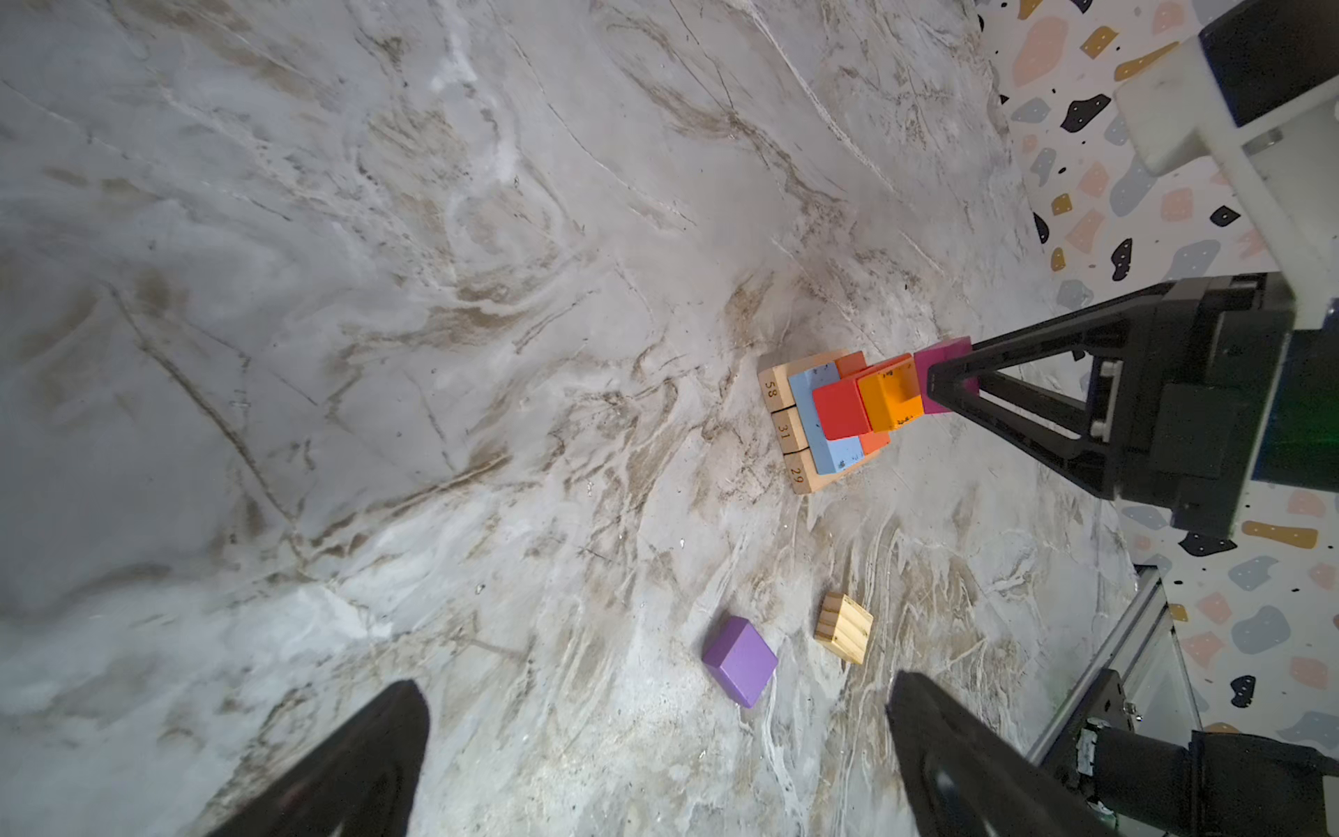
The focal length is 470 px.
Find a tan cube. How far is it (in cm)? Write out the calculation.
Pixel: (844, 620)
Edges: (818, 621), (868, 634)
Size in pixels = √((868 - 818)² + (634 - 621)²) = 52 px
Real size ≈ 3.4 cm
Distance from the camera = focal length · real size / size in pixels = 470 · 3.4 / 52 = 30.7 cm
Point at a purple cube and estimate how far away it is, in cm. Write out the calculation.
Pixel: (741, 660)
Edges: (713, 641), (768, 679)
Size in pixels = √((768 - 713)² + (679 - 641)²) = 67 px
Real size ≈ 3.5 cm
Distance from the camera = focal length · real size / size in pixels = 470 · 3.5 / 67 = 24.6 cm
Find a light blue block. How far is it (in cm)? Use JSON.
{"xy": [839, 455], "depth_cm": 28.6}
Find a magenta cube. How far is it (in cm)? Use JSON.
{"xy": [955, 347], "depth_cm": 22.9}
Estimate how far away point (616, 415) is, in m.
0.247
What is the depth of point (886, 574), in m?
0.337
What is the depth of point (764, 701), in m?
0.268
